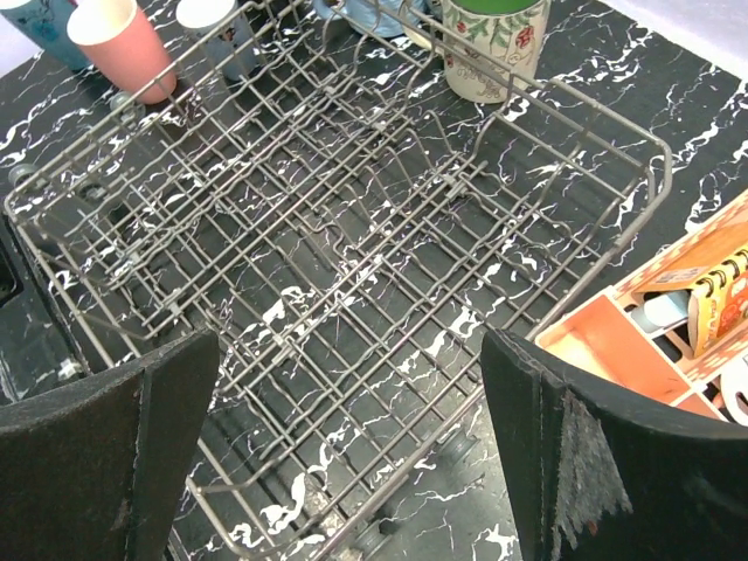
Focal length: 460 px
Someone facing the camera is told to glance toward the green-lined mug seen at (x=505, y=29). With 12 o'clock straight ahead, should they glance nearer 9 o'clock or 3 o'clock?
9 o'clock
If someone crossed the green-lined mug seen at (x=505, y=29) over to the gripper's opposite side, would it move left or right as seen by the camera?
Left
